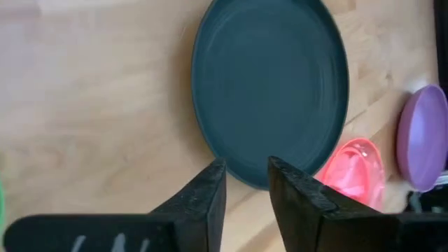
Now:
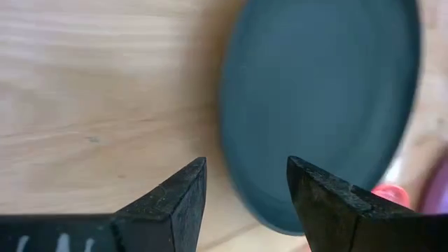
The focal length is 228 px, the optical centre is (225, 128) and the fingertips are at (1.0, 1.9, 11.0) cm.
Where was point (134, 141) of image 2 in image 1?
[150, 153]
